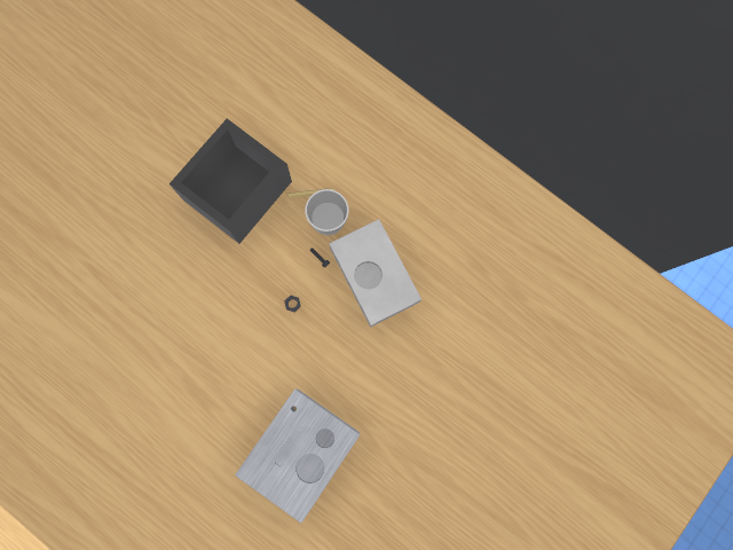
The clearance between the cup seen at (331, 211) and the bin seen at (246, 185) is 3.6 cm.
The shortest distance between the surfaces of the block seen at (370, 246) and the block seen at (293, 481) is 9.9 cm.
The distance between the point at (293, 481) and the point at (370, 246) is 25.5 cm.
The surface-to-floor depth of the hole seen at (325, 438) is 0.8 cm.
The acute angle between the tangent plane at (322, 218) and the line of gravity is 90 degrees.
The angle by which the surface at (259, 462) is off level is 0 degrees.
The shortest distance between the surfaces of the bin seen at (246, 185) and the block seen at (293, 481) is 17.4 cm.
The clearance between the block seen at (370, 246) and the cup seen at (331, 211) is 0.9 cm.
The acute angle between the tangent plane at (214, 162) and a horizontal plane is 89 degrees.
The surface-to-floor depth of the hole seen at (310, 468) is 0.7 cm.
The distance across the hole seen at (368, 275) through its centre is 3.1 cm.
